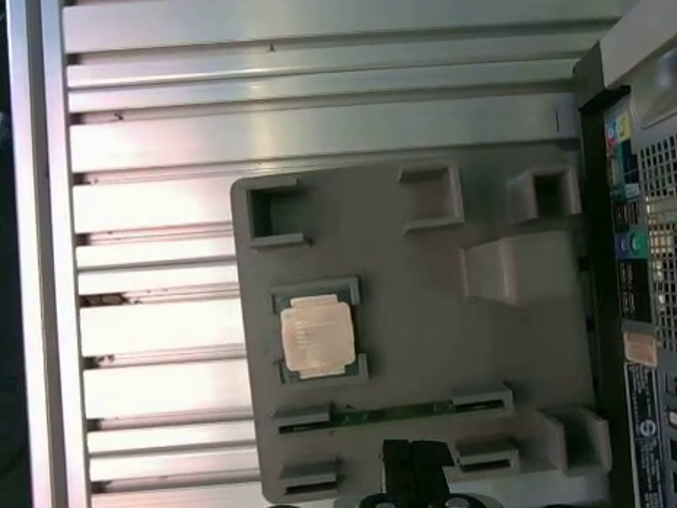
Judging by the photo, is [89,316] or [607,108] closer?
[607,108]

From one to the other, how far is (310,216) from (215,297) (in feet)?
0.26

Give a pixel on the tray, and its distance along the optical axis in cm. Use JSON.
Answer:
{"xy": [407, 266], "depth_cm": 36.7}

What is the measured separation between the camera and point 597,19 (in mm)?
373

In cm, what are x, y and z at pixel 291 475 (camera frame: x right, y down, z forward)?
(-2.8, 13.2, 35.0)

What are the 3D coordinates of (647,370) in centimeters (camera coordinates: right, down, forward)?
(19.2, 7.2, 34.7)

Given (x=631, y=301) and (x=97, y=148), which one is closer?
(x=631, y=301)

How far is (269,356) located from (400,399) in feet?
0.28

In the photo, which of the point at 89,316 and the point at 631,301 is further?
the point at 89,316

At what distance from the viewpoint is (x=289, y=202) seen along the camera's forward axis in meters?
0.37

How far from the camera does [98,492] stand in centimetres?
37.9

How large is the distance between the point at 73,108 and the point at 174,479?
0.815 ft

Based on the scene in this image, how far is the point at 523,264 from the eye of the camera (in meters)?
0.23

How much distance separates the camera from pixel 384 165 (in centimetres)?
36.8

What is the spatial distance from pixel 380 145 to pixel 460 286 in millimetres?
105

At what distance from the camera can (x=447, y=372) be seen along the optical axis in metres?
0.36

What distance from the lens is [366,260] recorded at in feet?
1.21

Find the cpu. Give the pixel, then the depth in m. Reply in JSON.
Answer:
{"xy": [315, 333], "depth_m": 0.353}

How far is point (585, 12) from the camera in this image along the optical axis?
373 millimetres
